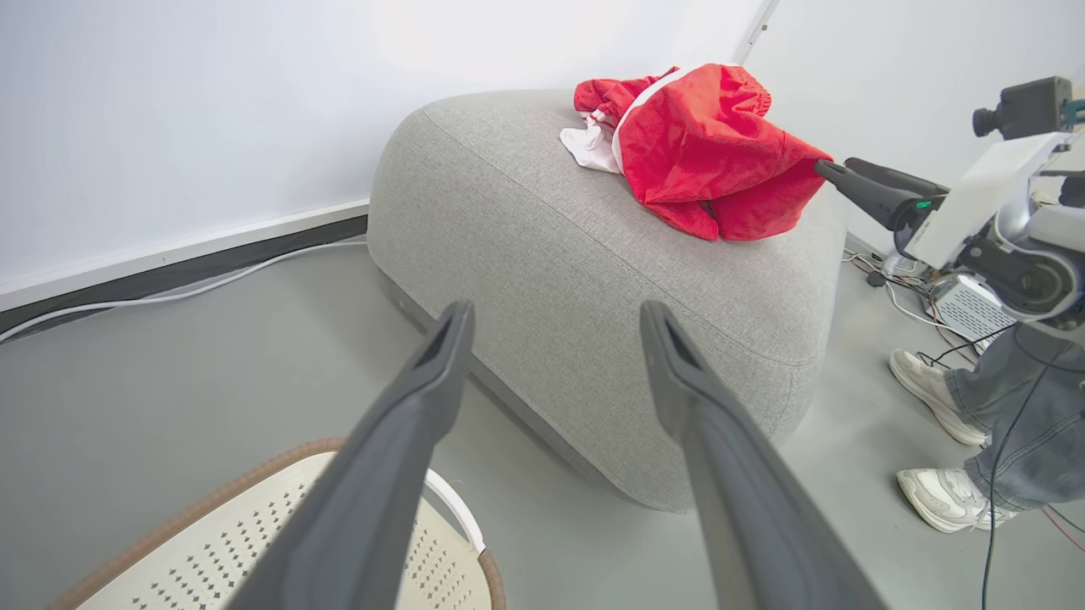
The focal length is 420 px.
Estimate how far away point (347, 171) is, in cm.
58.7
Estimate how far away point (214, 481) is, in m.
0.367
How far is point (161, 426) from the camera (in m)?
0.380
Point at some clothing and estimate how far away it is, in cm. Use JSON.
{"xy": [1000, 374], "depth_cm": 72.5}
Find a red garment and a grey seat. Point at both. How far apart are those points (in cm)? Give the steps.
Red garment: at (706, 153), depth ≈ 34.3 cm
Grey seat: at (518, 231), depth ≈ 37.7 cm
Offset in the image plane ≈ 16.9 cm
Depth offset = 37.7 − 34.3 = 3.4 cm
Distance = √(offset in the image plane² + depth offset²) = √(16.9² + 3.4²) = 17.2 cm
